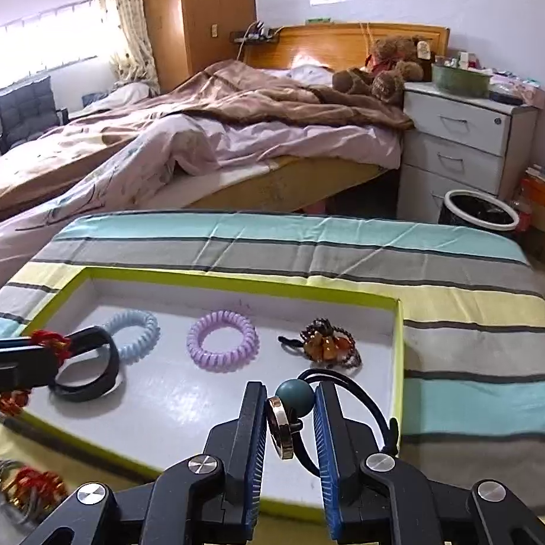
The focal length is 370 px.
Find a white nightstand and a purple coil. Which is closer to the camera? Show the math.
White nightstand: pixel (465, 141), depth ≈ 99.5 cm
Purple coil: pixel (212, 360), depth ≈ 24.5 cm
Compare the depths: 24.5 < 99.5
Answer: purple coil
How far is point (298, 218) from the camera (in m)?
0.398
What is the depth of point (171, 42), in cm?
194.2
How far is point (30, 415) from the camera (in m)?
0.181
